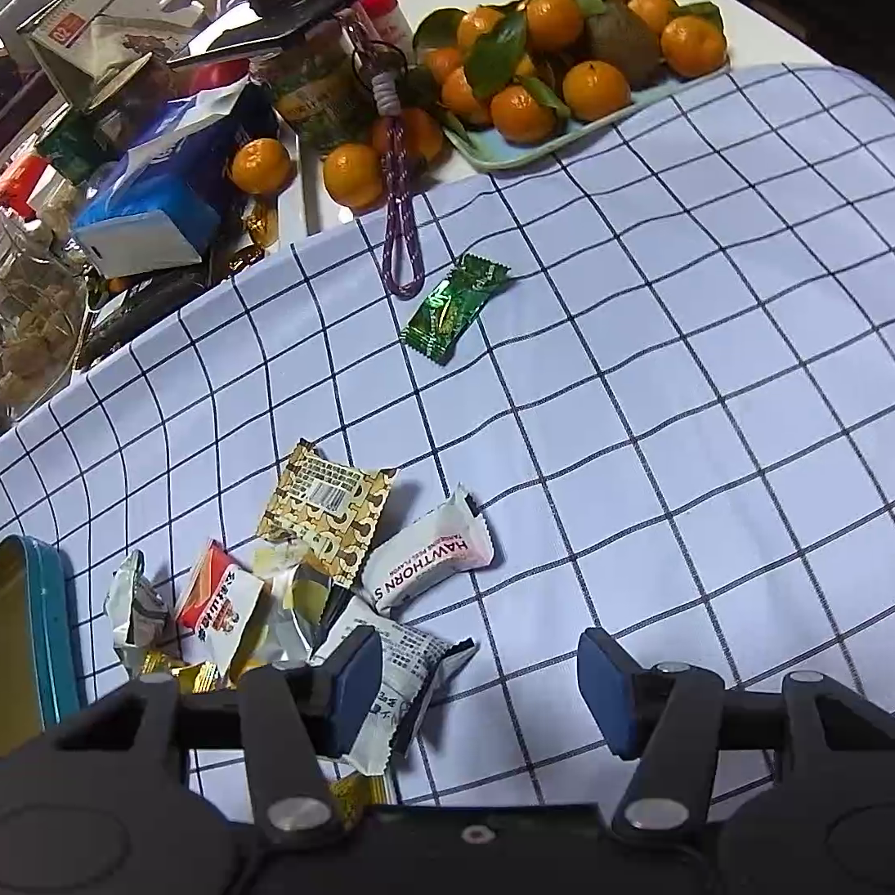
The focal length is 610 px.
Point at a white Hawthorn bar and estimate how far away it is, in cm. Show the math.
Position in the image: (427, 564)
Edges: (368, 605), (484, 517)
Span in the image = √((484 - 368)² + (605 - 517)²) = 146 px
True span ≈ 5.9 cm
Distance from the camera = focal length × true span / span in the image = 610 × 5.9 / 146 = 24.7 cm
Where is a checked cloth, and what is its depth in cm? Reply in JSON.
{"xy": [752, 411], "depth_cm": 22.7}
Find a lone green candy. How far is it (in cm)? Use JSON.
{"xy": [455, 305], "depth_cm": 28.1}
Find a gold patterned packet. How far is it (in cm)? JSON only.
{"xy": [327, 511], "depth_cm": 25.2}
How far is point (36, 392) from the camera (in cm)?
41.4
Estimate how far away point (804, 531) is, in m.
0.20
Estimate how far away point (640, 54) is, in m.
0.29
